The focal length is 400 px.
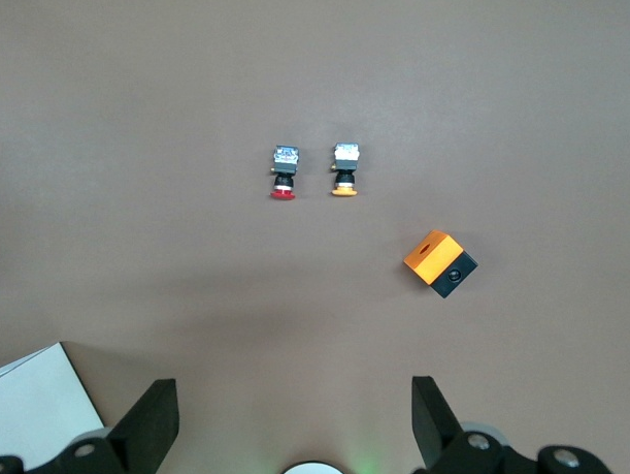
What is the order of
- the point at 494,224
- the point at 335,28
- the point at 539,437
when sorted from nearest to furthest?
1. the point at 335,28
2. the point at 494,224
3. the point at 539,437

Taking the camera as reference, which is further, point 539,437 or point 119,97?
point 539,437

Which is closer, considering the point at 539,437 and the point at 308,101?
the point at 308,101

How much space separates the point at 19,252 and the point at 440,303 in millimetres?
694

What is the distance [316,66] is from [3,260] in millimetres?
591

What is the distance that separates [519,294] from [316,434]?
1.375 ft

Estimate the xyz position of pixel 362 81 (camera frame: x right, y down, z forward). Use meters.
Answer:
(0.073, -0.239, 0.611)

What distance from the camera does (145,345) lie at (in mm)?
668

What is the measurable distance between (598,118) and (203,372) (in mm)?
762

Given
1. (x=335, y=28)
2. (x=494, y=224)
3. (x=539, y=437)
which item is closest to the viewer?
(x=335, y=28)

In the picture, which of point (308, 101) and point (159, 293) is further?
point (159, 293)

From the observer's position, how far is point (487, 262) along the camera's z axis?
2.126ft

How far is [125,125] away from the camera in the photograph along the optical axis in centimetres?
62.3

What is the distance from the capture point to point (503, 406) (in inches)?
26.75

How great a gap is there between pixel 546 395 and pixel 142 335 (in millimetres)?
698

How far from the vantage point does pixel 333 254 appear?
0.65 m

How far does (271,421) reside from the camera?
26.95 inches

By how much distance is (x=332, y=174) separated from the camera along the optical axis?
2.068ft

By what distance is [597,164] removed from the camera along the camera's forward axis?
0.63 metres

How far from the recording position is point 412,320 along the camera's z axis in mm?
661

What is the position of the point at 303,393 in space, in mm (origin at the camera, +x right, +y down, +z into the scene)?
(-19, 268, 678)

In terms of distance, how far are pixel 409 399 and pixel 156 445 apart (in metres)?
0.62

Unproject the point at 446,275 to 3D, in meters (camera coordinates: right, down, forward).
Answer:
(0.191, 0.055, 0.573)
